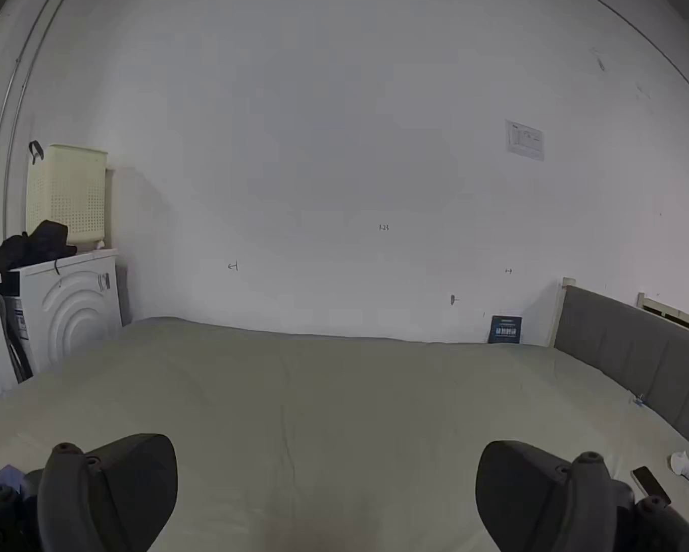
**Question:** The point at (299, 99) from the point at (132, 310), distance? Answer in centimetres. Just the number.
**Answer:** 130.9

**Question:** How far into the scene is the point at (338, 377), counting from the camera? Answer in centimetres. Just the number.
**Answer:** 80.5

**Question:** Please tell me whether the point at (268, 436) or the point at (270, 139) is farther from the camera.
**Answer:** point at (270, 139)

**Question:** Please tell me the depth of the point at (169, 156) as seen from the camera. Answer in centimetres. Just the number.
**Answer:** 112.0

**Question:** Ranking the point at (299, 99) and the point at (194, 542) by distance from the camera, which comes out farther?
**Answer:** point at (299, 99)

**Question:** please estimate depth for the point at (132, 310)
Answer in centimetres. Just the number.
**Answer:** 122.5

